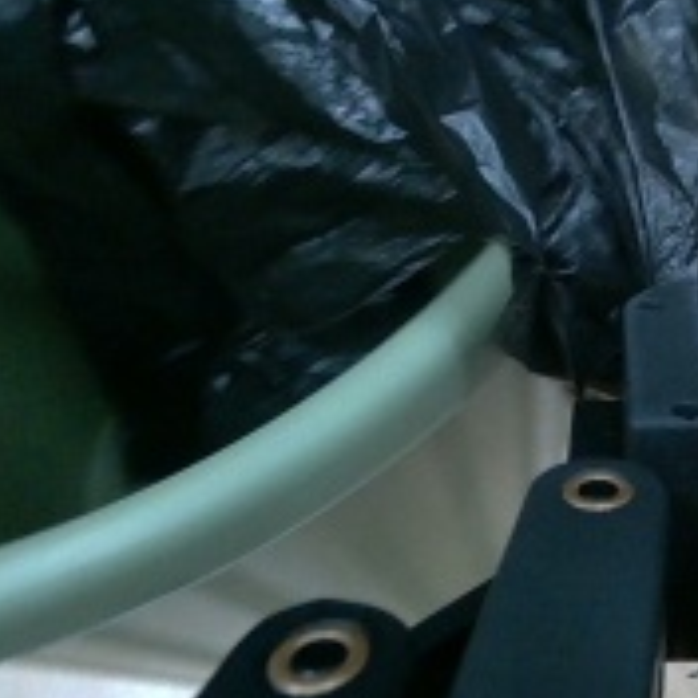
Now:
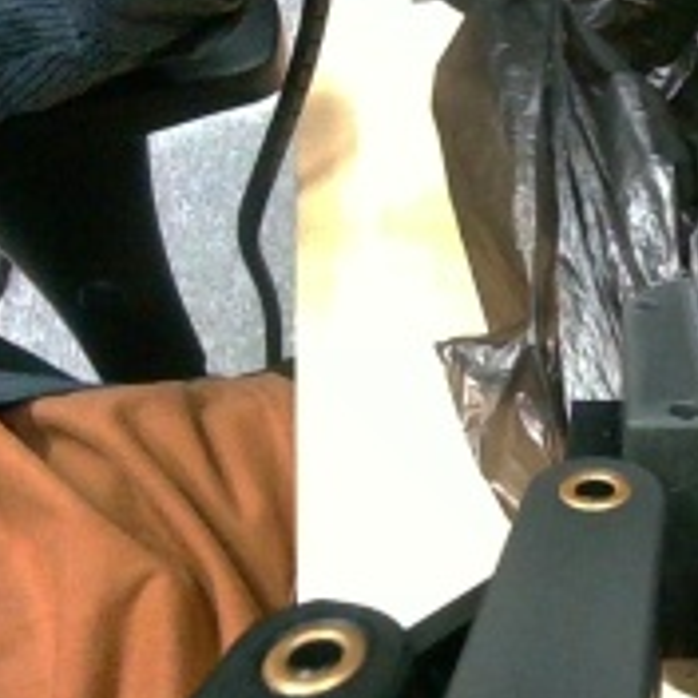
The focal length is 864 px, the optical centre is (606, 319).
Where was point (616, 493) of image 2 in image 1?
on the gripper
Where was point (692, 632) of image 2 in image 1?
on the gripper
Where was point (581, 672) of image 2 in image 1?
on the gripper
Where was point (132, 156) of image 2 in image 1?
out of view
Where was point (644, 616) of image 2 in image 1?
on the gripper
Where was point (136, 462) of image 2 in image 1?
out of view
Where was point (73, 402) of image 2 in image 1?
out of view
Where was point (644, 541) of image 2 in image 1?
on the gripper
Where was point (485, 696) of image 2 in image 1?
on the gripper
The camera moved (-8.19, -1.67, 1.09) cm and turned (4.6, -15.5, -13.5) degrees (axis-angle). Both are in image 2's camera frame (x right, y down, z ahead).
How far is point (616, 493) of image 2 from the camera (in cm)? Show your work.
In image 1: it moves with the camera, so can't triangulate
Estimated depth ≈ 7.4 cm
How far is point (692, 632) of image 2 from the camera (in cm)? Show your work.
In image 1: it moves with the camera, so can't triangulate
Estimated depth ≈ 8.4 cm
